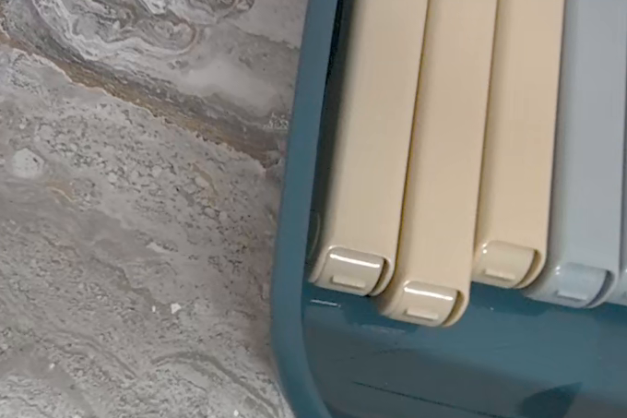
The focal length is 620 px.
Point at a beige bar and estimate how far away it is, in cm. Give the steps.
Pixel: (426, 292)
Endpoints: (415, 111), (484, 122)
Apparent span = sqrt((484 - 415)^2 + (122 - 111)^2) = 70 px
Real span: about 2.5 cm
Depth = focal length * real span / apparent span = 620 * 2.5 / 70 = 22.1 cm
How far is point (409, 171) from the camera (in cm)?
20.8
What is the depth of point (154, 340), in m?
0.219
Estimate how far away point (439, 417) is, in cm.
22.8
